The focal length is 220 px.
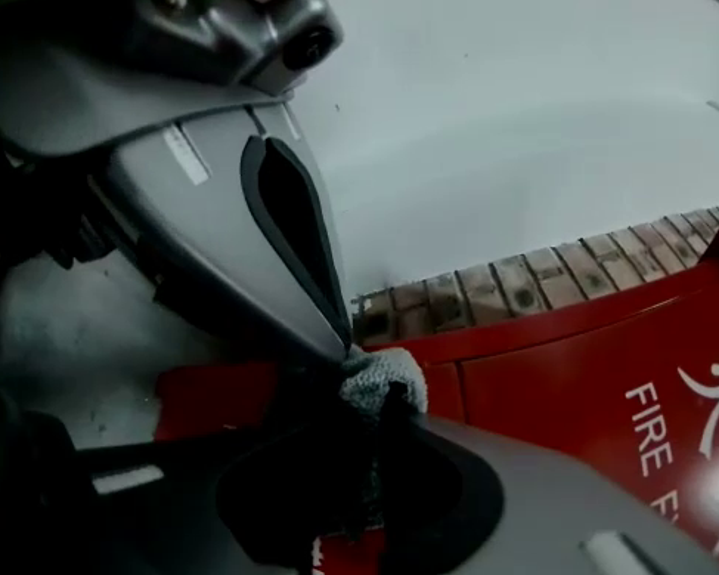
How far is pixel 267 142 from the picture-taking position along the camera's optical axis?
2.56 inches

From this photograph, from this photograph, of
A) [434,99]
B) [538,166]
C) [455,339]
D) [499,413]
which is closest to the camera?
[499,413]

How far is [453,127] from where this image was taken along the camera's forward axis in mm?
300

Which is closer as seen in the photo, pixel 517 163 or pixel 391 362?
pixel 391 362

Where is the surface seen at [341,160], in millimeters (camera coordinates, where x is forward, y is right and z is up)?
(382, -34, 234)

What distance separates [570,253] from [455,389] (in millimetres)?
377

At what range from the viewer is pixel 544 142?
0.248 meters

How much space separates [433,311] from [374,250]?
0.137 m

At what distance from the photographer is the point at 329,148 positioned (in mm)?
371

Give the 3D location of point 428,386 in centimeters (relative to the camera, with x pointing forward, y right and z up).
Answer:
(10.3, 3.5, -5.0)

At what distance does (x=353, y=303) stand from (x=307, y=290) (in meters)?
0.363

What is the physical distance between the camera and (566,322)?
0.285 feet

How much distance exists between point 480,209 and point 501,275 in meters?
0.116

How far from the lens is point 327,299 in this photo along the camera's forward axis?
9.5 centimetres

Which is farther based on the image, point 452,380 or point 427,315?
point 427,315

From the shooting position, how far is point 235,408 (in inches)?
5.70

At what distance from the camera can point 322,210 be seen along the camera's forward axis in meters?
0.093

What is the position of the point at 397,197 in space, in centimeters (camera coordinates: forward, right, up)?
(28.8, 5.1, 12.2)

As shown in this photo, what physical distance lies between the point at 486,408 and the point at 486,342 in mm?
33

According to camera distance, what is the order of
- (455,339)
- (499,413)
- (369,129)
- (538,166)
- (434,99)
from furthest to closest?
(369,129)
(434,99)
(538,166)
(455,339)
(499,413)

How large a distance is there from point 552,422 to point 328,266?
0.119 meters

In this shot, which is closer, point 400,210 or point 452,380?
point 452,380

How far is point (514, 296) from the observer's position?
29.7 centimetres
